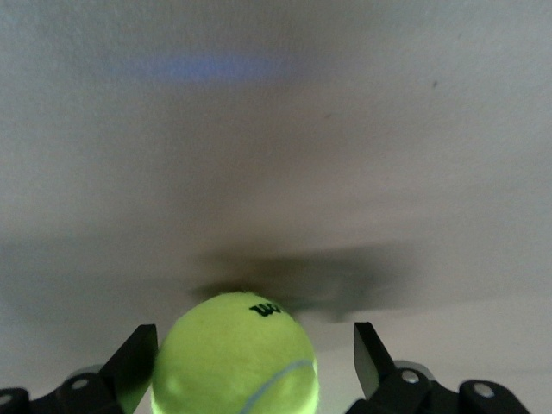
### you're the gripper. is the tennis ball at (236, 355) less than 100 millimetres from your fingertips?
Yes

